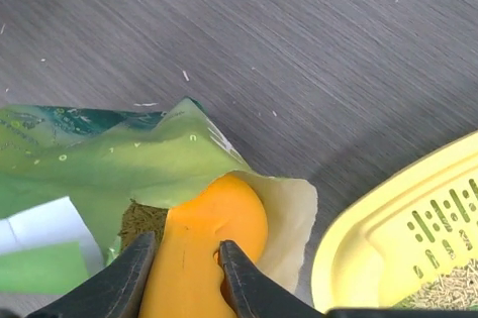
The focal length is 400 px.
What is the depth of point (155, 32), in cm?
39.3
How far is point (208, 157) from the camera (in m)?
0.186
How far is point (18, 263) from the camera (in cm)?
12.3
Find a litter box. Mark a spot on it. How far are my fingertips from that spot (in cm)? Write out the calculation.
Where the fingertips would meet: at (186, 245), depth ~ 14.9 cm
Litter box: at (445, 212), depth ~ 25.5 cm
Ahead = object depth - fingertip depth = 25.5 - 14.9 = 10.6 cm
Right of the fingertips ~ 16.6 cm
Down from the fingertips ~ -0.8 cm
Distance = sqrt(ahead**2 + right**2 + down**2) = sqrt(10.6**2 + 16.6**2 + (-0.8)**2) = 19.7 cm
